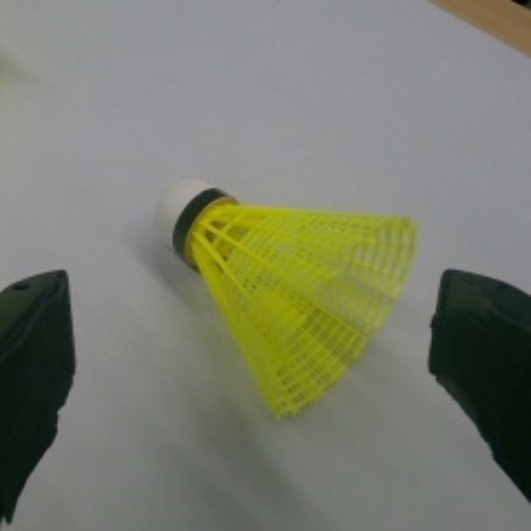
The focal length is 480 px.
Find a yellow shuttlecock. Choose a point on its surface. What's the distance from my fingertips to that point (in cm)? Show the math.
Where the fingertips would meet: pixel (246, 302), depth ≈ 11.2 cm
Yellow shuttlecock: pixel (302, 271), depth ≈ 13.2 cm
Ahead = object depth − fingertip depth = 13.2 − 11.2 = 2.0 cm
Right of the fingertips ≈ 1.7 cm
Down from the fingertips ≈ -0.7 cm
Distance = √(ahead² + right² + down²) = √(2.0² + 1.7² + (-0.7)²) = 2.7 cm
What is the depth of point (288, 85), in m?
0.233
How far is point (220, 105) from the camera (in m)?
0.219
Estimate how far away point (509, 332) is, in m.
0.076
